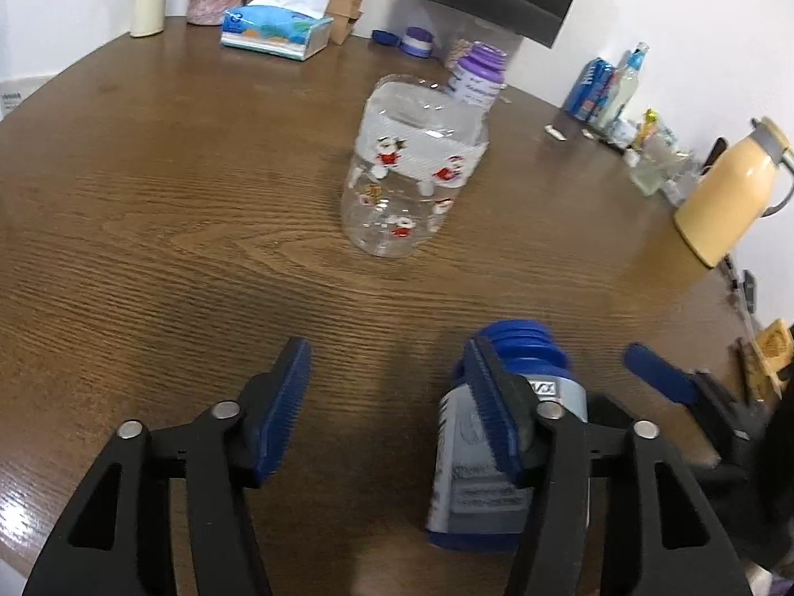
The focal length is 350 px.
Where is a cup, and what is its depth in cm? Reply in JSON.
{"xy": [415, 167], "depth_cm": 15.6}
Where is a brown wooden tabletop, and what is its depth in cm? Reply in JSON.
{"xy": [138, 212], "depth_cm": 17.7}
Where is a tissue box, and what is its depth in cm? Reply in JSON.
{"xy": [278, 27], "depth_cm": 35.8}
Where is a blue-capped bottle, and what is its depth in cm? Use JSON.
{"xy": [473, 468], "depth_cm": 9.6}
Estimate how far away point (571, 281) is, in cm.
26.0
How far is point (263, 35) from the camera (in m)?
0.36
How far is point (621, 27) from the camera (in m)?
0.52
